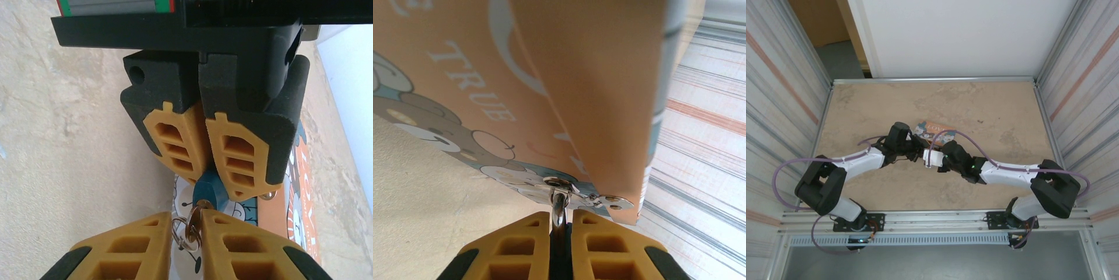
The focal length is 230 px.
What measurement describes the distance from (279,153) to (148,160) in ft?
0.487

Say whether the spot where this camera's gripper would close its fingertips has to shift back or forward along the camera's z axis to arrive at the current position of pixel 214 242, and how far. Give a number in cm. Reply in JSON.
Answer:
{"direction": "back", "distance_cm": 2.7}

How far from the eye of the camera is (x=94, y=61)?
0.651ft

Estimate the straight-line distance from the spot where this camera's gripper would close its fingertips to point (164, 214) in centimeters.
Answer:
1.2

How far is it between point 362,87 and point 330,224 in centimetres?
35.5

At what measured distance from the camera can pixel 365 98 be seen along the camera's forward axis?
51.9 cm

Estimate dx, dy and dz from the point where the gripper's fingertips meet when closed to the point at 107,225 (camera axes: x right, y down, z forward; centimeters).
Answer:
(-5.9, 3.1, 7.7)

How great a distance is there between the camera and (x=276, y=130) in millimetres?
62

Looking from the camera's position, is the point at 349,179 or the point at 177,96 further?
the point at 349,179

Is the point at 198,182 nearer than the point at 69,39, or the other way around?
the point at 69,39

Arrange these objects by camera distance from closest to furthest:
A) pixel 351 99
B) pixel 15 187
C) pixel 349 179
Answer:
pixel 15 187 → pixel 349 179 → pixel 351 99

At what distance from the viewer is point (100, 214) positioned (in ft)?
0.558

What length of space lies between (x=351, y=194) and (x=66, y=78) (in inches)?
19.29

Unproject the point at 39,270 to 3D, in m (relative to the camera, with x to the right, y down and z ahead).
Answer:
(-0.090, 0.082, 0.142)

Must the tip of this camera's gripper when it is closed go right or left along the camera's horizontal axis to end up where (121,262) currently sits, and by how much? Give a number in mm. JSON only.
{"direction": "left", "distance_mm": 18}

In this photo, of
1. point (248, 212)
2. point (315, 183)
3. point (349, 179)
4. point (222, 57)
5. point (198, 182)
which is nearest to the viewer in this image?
point (222, 57)

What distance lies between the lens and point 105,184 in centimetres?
17.8

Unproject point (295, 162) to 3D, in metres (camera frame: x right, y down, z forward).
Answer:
(0.082, 0.018, 0.171)

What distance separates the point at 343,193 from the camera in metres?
0.404

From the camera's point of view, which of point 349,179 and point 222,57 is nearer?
point 222,57

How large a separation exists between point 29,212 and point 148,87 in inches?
5.16

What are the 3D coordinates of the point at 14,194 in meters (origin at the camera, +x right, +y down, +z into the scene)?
(-0.109, 0.036, 0.144)

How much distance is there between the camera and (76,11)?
0.065m

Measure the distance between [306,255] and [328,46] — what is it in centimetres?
66.9

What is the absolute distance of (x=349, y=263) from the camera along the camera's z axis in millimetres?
354

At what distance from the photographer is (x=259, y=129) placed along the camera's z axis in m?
0.064

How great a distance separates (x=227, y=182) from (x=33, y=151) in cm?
13.6
